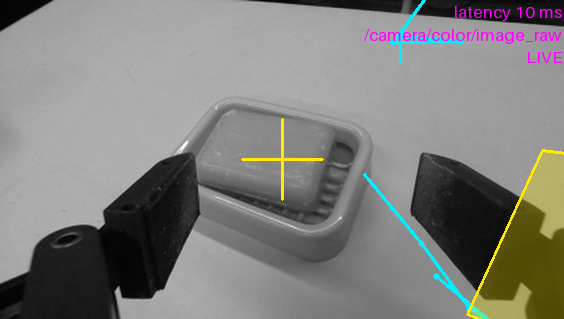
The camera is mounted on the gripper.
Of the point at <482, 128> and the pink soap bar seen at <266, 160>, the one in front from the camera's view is the pink soap bar seen at <266, 160>.
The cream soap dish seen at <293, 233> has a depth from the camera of fifteen centimetres.
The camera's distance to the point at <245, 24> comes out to thirty-four centimetres.
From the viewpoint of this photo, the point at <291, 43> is thirty-one centimetres away.
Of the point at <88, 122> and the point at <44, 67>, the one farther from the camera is the point at <44, 67>.
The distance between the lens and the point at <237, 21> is thirty-five centimetres.
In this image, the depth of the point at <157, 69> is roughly thirty-two centimetres.
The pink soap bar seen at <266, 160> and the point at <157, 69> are twenty-two centimetres apart.
